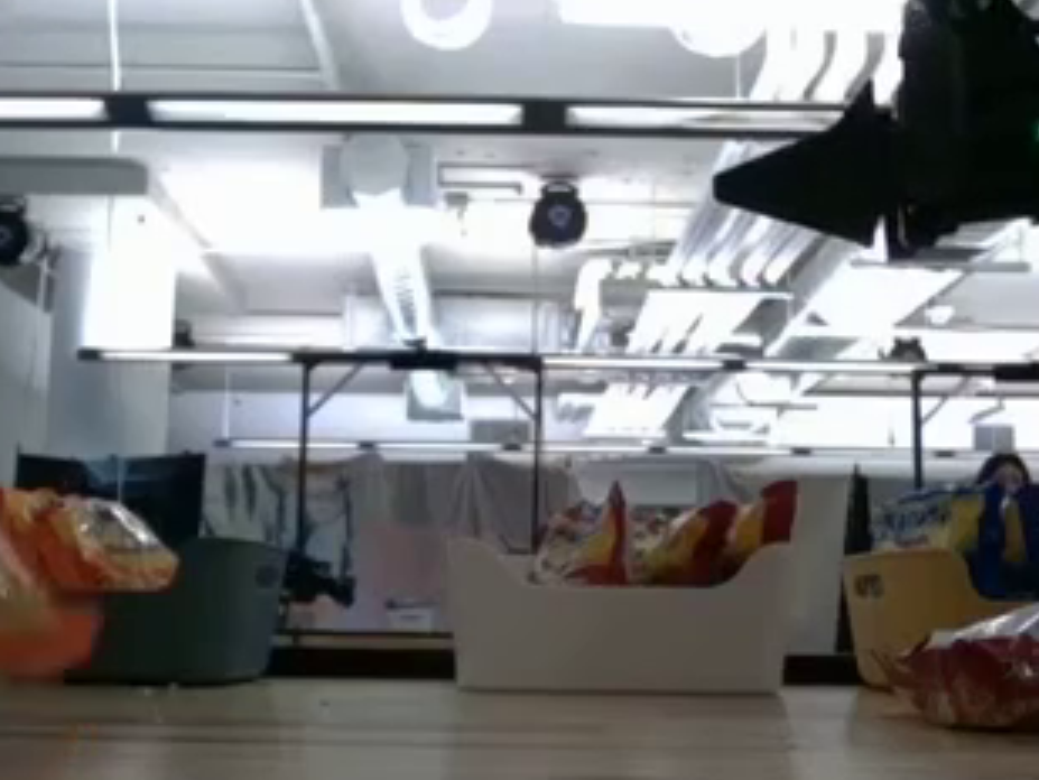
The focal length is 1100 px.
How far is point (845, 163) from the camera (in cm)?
47.9
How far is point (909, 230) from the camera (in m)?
0.567
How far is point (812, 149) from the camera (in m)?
0.482
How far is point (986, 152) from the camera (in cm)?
45.1
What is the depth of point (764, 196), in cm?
49.4
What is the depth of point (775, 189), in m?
0.491
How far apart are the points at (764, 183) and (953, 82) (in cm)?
10.9
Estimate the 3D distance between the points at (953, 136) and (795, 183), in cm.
9.8
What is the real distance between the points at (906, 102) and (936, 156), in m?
0.023
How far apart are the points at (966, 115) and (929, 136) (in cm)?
1.4
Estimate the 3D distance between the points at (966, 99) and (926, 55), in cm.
2.1
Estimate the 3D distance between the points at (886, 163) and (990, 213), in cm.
5.5
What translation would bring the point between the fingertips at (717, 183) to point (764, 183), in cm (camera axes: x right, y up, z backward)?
1.8, -0.5, 1.6
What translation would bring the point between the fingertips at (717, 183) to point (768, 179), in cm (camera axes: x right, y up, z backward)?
1.9, -0.4, 1.7
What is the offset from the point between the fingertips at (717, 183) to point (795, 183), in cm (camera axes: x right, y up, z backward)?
2.9, -0.7, 2.4
